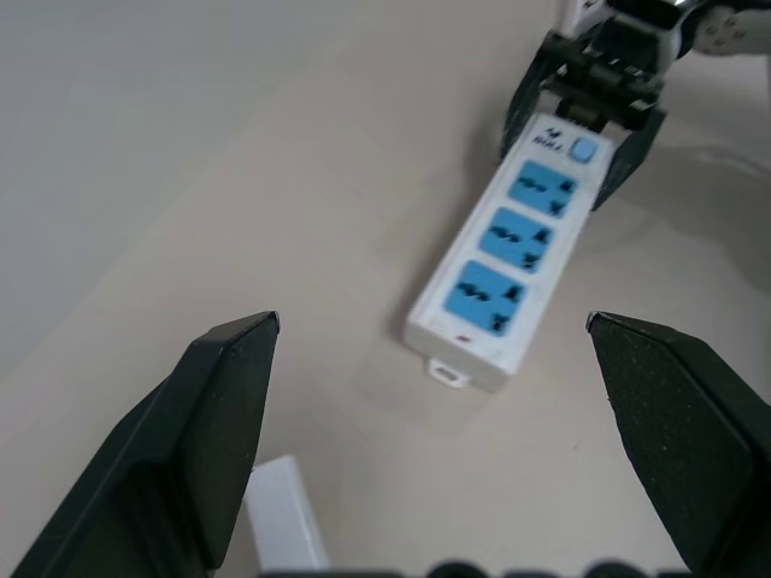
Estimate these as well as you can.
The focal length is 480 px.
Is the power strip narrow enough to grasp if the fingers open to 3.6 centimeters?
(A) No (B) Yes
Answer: (A) No
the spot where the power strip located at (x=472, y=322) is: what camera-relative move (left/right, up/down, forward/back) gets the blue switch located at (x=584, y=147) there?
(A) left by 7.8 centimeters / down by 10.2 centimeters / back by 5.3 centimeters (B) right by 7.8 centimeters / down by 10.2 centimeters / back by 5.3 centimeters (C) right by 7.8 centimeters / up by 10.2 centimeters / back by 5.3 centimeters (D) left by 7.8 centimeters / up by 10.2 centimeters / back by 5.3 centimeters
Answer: (A) left by 7.8 centimeters / down by 10.2 centimeters / back by 5.3 centimeters
